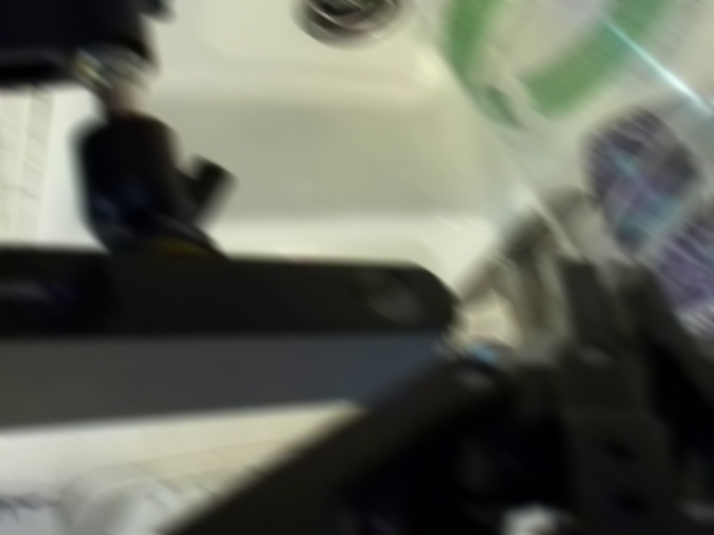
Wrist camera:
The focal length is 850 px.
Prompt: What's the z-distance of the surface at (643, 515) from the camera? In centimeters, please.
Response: 8.5 cm.

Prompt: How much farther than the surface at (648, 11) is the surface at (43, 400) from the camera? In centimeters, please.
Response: 4.2 cm.

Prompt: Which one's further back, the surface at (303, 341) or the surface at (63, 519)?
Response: The surface at (63, 519).

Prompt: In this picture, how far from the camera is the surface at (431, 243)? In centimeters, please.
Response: 95.6 cm.

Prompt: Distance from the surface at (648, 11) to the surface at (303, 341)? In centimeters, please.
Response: 11.9 cm.

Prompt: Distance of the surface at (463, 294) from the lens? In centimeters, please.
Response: 101.9 cm.

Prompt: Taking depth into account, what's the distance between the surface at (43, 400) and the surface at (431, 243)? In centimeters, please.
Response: 77.3 cm.

